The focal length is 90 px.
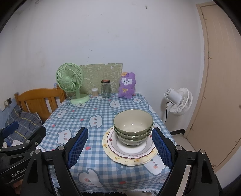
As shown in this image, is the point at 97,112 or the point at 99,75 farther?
the point at 99,75

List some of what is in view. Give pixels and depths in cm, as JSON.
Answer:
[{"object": "blue checked tablecloth", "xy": [96, 120], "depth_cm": 49.2}]

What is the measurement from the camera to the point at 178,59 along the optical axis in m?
0.749

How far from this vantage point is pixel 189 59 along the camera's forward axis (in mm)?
748

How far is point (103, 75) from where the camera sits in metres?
0.776

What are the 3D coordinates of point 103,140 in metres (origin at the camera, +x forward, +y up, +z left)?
(0.319, -0.134, 0.058)

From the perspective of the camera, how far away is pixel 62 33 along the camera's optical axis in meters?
0.540

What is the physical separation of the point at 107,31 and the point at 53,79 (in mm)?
670

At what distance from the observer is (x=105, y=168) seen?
9.84 inches

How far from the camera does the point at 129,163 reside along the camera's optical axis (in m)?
0.234

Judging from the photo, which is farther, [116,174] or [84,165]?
[84,165]

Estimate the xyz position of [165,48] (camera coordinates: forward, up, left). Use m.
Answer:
(0.695, 0.532, -0.443)

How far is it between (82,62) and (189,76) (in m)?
1.160

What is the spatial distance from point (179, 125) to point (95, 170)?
54.59 inches

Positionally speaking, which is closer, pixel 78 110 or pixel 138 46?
pixel 78 110

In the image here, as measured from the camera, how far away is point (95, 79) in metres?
0.787

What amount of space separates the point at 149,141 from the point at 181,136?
4.325 ft

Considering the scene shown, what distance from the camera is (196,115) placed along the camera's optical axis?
3.131ft
